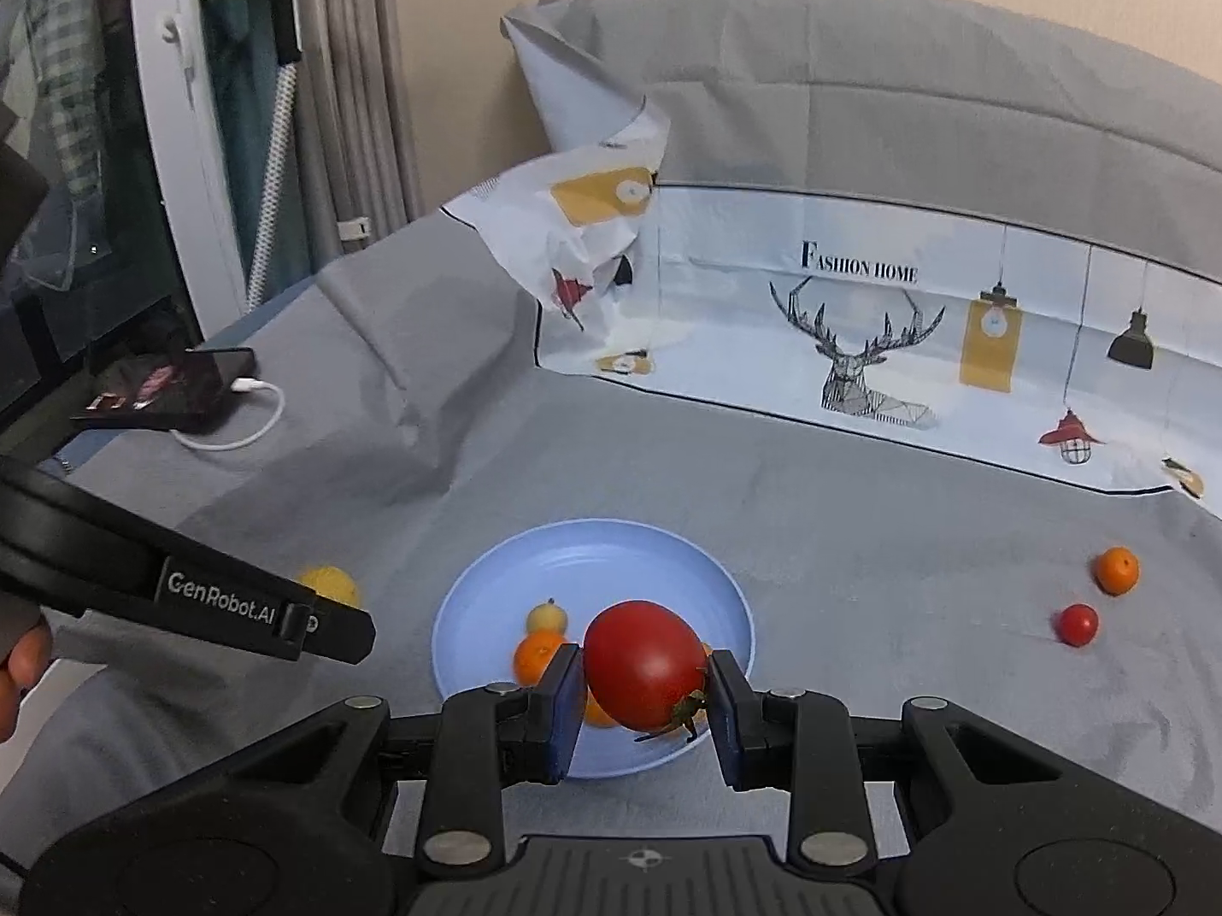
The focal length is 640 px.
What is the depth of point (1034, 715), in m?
0.34
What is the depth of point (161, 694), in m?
0.28
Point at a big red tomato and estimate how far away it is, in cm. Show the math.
Position in the image: (645, 664)
Edge pixels: (646, 601), (646, 736)
Span in the image = 736 − 601 = 135 px
True span ≈ 2.9 cm
Distance from the camera = focal length × true span / span in the image = 640 × 2.9 / 135 = 13.7 cm
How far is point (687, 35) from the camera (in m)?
0.56
